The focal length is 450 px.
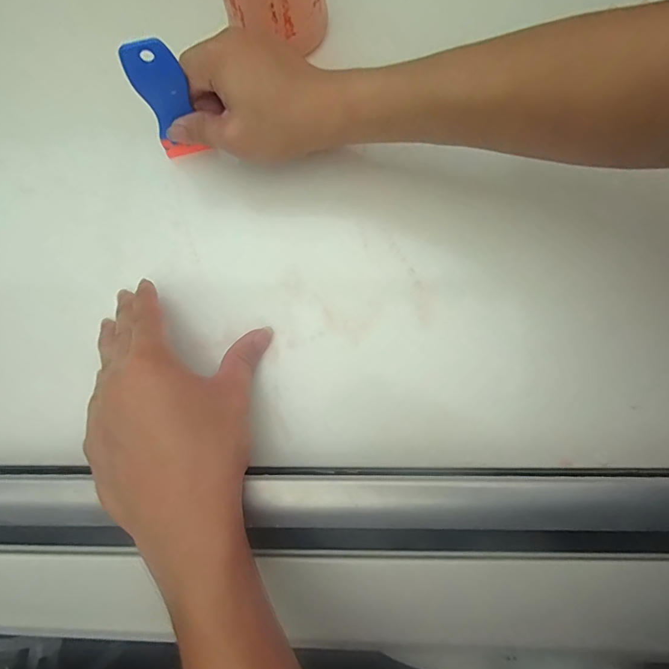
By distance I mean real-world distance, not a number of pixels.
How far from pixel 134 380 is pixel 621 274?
0.370 meters

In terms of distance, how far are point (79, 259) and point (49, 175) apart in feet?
0.789

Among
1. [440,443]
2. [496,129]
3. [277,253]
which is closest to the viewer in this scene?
[496,129]

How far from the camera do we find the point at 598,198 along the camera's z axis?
14.22 inches

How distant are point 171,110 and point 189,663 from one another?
34.8 centimetres

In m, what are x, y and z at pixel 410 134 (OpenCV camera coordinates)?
(0.050, -0.131, 0.298)

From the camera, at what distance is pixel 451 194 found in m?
0.380

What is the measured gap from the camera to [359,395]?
0.320 meters

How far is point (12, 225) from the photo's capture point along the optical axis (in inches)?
39.82

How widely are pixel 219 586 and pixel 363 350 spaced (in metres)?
0.174

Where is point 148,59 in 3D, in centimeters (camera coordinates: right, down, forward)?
(-12.0, -17.8, 29.2)

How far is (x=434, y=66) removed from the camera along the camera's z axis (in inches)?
10.85

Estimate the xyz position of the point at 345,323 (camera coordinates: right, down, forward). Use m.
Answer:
(0.008, -0.008, 0.330)

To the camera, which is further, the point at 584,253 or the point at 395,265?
the point at 584,253

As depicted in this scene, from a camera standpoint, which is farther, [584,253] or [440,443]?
[584,253]

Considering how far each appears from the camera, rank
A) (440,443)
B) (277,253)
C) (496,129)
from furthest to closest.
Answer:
(277,253), (440,443), (496,129)

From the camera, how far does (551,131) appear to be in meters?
0.267

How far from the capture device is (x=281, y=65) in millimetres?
306

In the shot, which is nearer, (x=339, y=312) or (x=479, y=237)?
(x=339, y=312)

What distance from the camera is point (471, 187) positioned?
381mm

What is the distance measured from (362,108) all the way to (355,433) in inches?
8.51

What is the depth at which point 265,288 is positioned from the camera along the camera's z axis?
341 mm

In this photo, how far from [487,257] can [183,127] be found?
0.254 metres
